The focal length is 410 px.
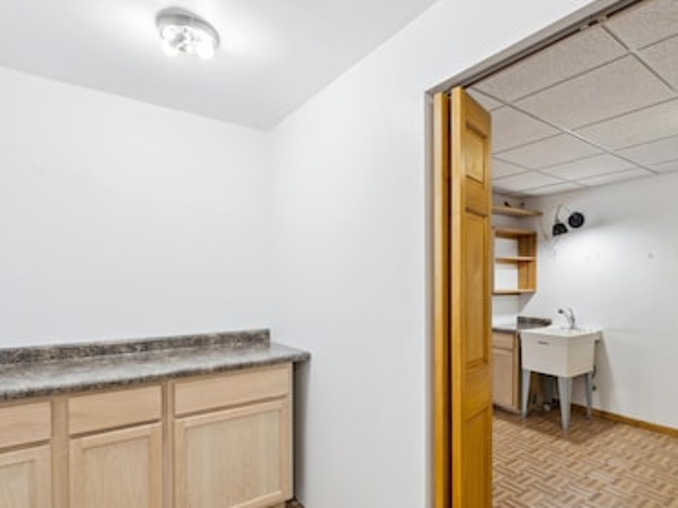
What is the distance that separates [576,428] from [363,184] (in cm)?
316

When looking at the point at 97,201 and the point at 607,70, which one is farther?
the point at 97,201

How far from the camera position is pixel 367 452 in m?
1.89

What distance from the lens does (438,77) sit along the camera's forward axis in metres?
1.59

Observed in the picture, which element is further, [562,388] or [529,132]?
[562,388]

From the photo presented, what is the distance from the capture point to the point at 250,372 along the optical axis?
2.31 metres

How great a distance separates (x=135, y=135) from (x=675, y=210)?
4117mm

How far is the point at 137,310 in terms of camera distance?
2.60m

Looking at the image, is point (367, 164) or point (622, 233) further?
point (622, 233)

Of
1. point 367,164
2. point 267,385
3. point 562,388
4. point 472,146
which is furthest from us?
point 562,388

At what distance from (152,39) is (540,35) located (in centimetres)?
162

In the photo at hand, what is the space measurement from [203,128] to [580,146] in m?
2.53

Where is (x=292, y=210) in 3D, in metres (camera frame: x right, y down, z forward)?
(-0.26, -0.26, 2.68)

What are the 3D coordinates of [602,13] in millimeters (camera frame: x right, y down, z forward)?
(750, -674, 1123)

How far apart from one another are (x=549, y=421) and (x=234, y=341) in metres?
3.00

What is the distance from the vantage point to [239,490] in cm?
222

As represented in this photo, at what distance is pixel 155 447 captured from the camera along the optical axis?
6.71ft

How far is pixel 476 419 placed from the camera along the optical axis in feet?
5.17

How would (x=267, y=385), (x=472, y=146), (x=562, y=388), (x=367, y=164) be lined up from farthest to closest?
(x=562, y=388) → (x=267, y=385) → (x=367, y=164) → (x=472, y=146)

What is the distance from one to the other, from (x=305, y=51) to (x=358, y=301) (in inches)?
46.6

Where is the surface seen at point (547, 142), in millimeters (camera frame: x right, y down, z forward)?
(1451, -755, 2721)

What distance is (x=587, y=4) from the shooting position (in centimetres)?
109

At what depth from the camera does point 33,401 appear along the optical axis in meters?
1.85
